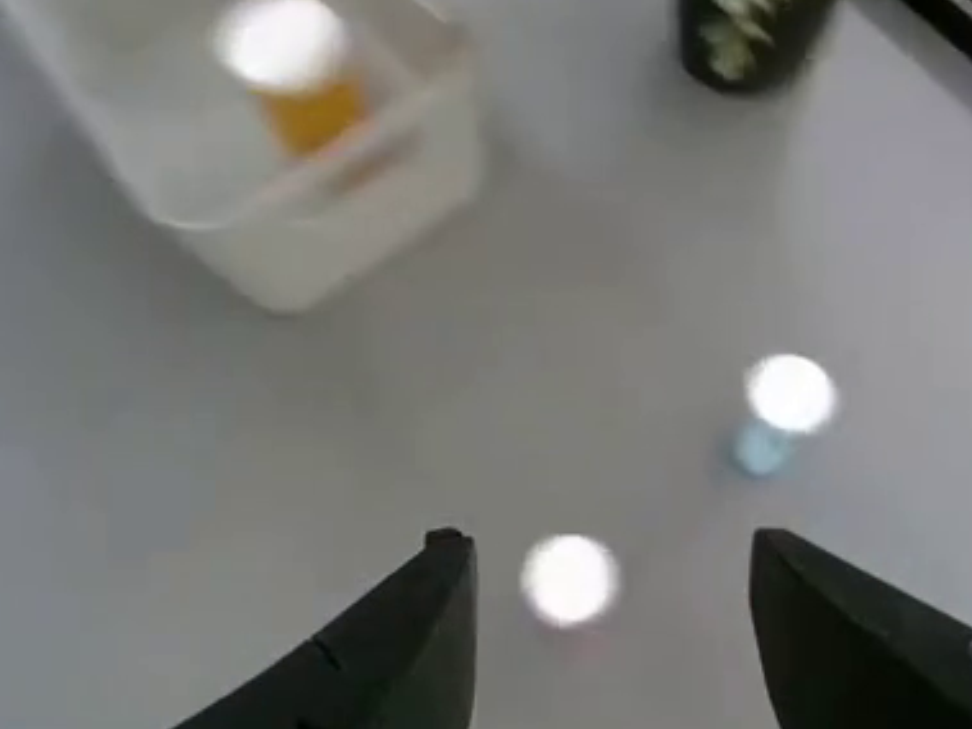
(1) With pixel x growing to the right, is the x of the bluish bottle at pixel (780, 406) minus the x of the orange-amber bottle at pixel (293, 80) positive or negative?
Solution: positive
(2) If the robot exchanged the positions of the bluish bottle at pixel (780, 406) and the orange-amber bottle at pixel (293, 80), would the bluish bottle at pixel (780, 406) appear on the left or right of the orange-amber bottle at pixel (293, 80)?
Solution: left
